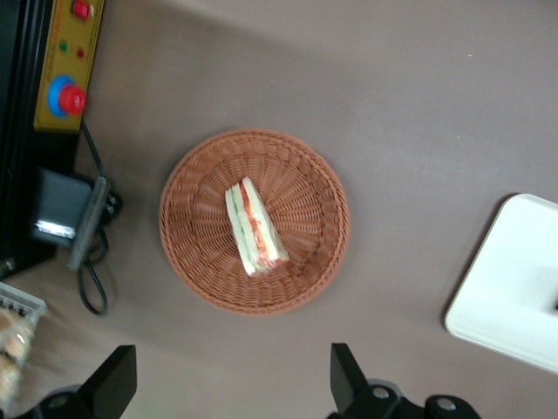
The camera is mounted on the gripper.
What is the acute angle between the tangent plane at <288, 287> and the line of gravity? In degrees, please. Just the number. 38
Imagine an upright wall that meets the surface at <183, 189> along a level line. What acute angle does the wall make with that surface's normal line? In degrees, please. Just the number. 56
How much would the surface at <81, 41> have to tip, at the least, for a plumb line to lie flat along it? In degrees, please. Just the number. 0
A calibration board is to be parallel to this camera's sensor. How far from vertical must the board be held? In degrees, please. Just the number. 79
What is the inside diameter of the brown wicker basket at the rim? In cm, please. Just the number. 27.4
